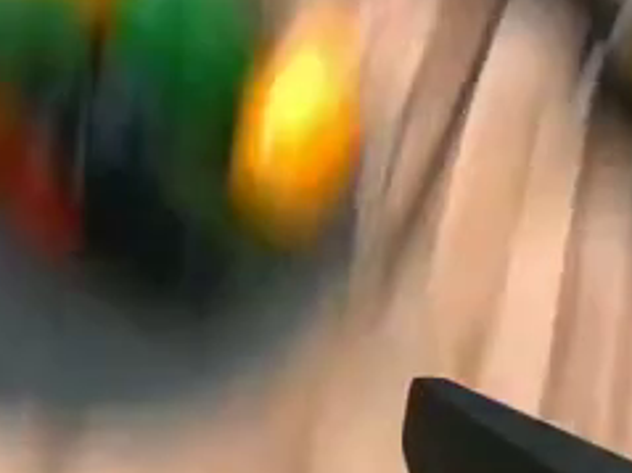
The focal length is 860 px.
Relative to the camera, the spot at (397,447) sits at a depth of 453 millimetres.
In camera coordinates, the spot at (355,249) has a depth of 505 millimetres.
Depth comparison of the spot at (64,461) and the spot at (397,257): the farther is the spot at (397,257).
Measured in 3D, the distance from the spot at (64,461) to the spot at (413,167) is 304 millimetres.
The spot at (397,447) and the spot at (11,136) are 248 millimetres apart.
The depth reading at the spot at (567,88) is 703 millimetres.
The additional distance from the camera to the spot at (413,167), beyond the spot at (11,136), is 181 millimetres.
